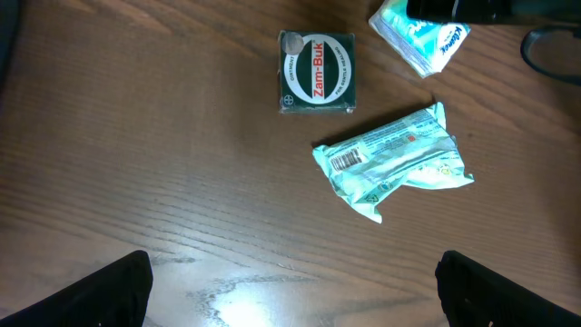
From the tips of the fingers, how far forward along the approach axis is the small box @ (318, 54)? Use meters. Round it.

About 0.18 meters

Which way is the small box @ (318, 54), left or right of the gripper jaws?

Right

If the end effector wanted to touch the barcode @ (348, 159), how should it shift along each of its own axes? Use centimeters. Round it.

Right: 5 centimeters, down: 3 centimeters and forward: 15 centimeters

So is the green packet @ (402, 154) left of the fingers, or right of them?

Right

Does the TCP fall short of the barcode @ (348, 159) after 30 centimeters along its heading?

No

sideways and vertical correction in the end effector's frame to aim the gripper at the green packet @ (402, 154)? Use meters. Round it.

Right: 0.09 meters and down: 0.03 meters

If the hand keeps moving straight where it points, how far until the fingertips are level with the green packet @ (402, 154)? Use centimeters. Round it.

About 15 centimeters

